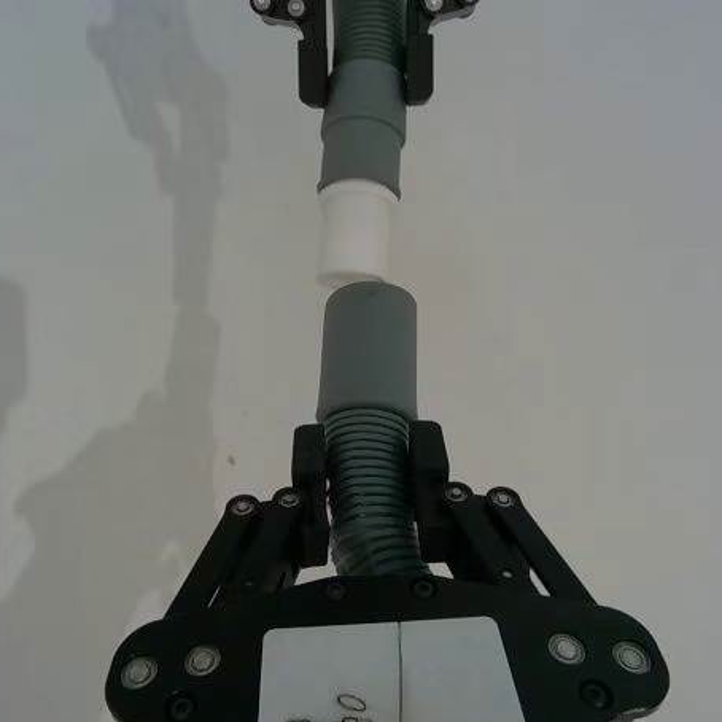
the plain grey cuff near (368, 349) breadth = 0.025 m
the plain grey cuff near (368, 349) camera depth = 0.164 m
